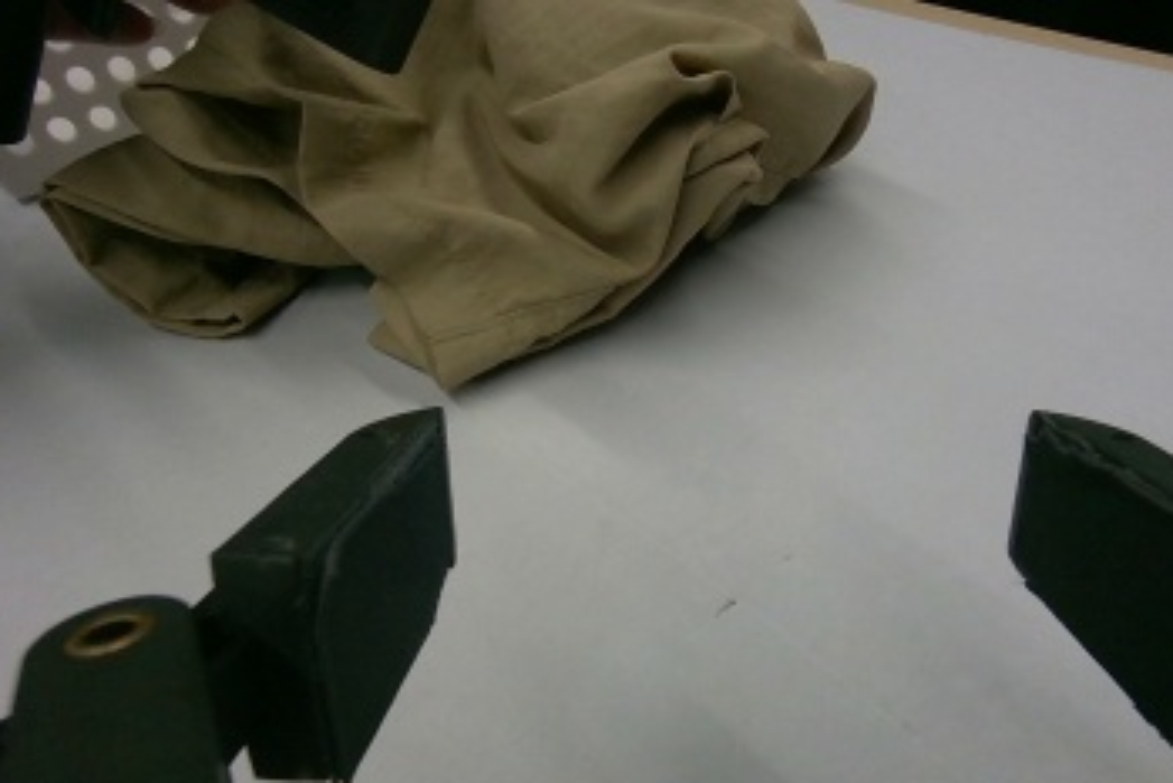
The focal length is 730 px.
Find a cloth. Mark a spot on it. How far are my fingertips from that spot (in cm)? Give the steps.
Where the fingertips would meet: at (725, 445), depth ≈ 11.2 cm
Cloth: at (462, 166), depth ≈ 21.0 cm
Forward = object depth − fingertip depth = 21.0 − 11.2 = 9.8 cm
Right of the fingertips ≈ -6.8 cm
Down from the fingertips ≈ -7.4 cm
Distance = √(forward² + right² + down²) = √(9.8² + (-6.8)² + (-7.4)²) = 14.0 cm
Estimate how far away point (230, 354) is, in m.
0.222
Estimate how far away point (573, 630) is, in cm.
15.4
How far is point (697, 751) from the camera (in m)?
0.136
